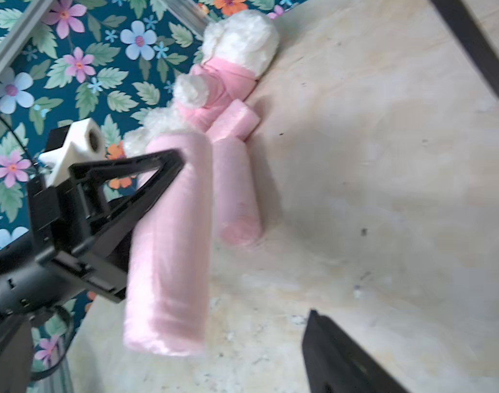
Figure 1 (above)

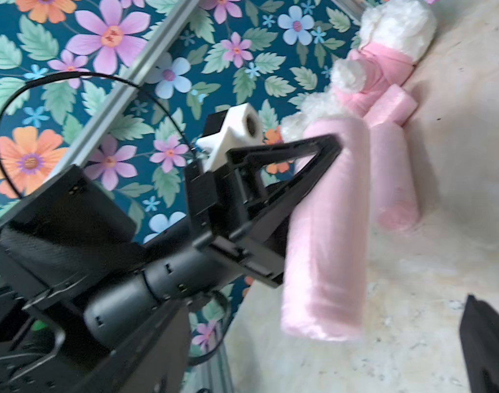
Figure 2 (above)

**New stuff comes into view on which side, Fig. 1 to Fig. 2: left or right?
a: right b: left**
b

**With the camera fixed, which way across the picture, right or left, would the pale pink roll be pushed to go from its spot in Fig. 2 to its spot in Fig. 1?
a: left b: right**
a

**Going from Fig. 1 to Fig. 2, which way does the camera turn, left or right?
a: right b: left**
b

